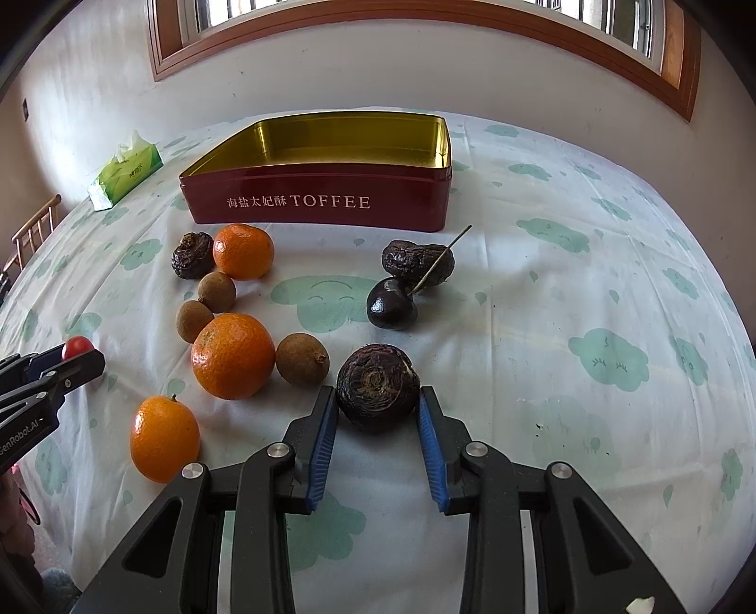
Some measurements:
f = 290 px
Input: Does the dark wrinkled fruit seen at (x=376, y=382) stretch wider than 2 centimetres? Return a boolean.
Output: True
Input: how far away is the dark wrinkled fruit seen at (x=376, y=382) from the camera in this shot
Use cm. Reply in plain English.
Output: Maybe 11.2 centimetres.
